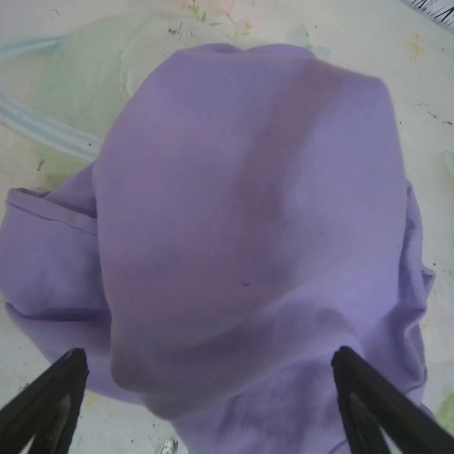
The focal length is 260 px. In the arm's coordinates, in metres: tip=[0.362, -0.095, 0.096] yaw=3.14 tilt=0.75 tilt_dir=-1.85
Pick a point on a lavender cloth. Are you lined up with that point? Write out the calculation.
Lavender cloth: at (302, 183)
Going straight down, the gripper lands at: (179, 331)
Error right in the image: about 0.036 m
Error up in the image: about 0.065 m
Image right, in the arm's axes = (cos(yaw), sin(yaw)) = (cos(3.14), sin(3.14)) = (-1.000, 0.002)
Image up, in the arm's axes = (-sin(yaw), cos(yaw)) = (-0.002, -1.000)
Move = error right * image right + error up * image up = 0.036 * (-1.000, 0.002) + 0.065 * (-0.002, -1.000) = (-0.036, -0.065) m
Target = tip + move = (0.362, -0.095) + (-0.036, -0.065) = (0.326, -0.160) m
Distance to move = sqrt((-0.036)^2 + (-0.065)^2) = 0.074 m
Lined up (within 0.02 m)? 0.074 >= 0.02, so no
